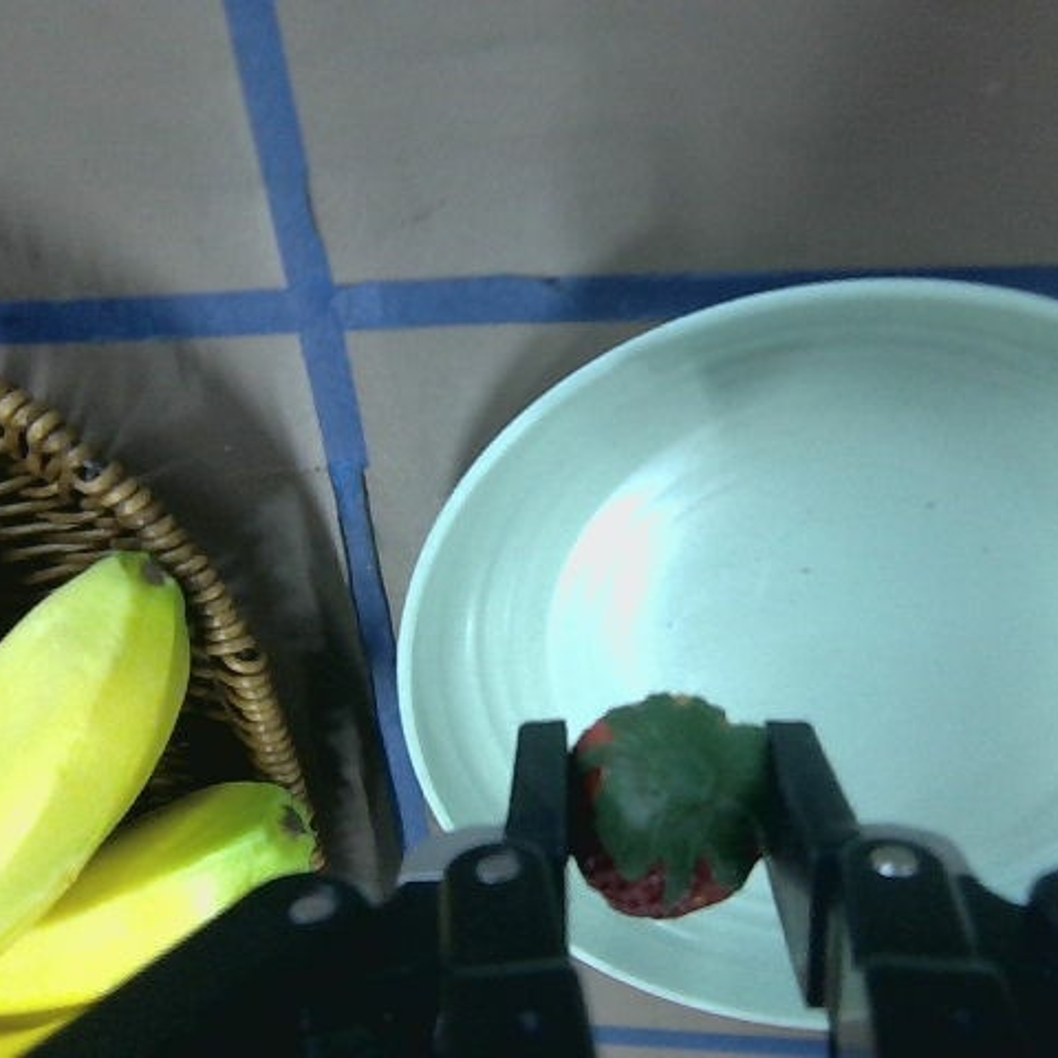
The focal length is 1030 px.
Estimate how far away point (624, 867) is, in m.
0.138
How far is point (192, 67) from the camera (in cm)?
19.2
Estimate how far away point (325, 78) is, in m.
0.190
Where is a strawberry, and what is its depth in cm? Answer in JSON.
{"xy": [668, 776], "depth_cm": 13.8}
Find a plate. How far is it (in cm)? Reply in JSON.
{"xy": [957, 527], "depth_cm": 21.4}
